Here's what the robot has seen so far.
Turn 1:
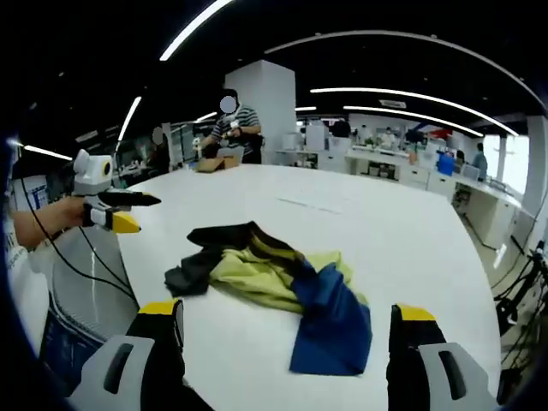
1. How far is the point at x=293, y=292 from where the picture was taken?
approximately 26.9 cm
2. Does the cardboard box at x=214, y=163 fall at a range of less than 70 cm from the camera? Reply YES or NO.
NO
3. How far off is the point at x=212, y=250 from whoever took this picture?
approximately 33.4 cm
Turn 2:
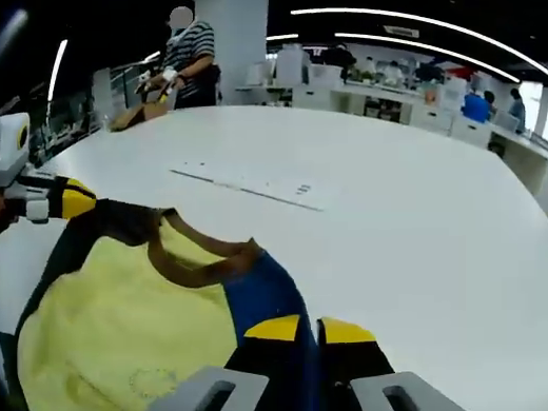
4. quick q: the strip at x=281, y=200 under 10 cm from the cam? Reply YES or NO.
NO
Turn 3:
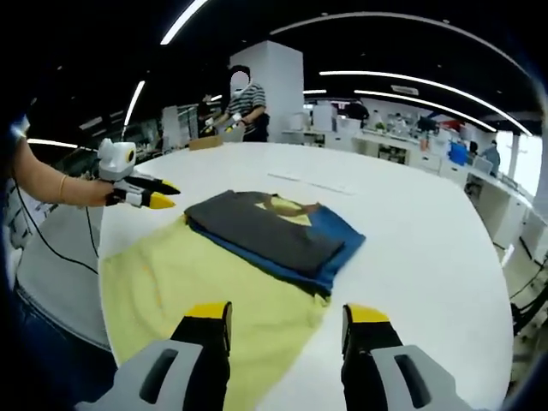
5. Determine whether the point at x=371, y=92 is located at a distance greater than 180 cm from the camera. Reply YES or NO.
YES
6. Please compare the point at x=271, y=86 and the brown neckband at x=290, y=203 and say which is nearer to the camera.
the brown neckband at x=290, y=203
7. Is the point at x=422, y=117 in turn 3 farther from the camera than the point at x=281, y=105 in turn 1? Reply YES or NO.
YES
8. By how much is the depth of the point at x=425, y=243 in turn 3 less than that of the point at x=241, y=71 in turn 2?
218.6 cm
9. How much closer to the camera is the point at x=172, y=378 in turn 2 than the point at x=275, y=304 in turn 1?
15.4 cm
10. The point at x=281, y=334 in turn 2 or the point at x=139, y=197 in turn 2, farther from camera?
the point at x=139, y=197 in turn 2
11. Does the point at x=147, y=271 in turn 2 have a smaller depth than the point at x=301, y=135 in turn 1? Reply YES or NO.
YES
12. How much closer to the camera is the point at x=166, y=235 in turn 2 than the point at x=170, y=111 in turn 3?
361.2 cm
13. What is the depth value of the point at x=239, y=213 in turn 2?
approximately 26.0 cm
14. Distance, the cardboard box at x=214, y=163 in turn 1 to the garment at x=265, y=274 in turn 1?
approximately 127.9 cm
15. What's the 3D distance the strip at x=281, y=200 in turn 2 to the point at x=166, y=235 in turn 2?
approximately 14.3 cm
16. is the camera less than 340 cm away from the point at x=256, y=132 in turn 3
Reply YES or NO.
YES
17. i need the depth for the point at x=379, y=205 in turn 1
approximately 62.3 cm
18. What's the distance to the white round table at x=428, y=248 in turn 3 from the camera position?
approximately 25.1 cm
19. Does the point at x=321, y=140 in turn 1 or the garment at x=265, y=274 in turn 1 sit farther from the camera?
the point at x=321, y=140 in turn 1
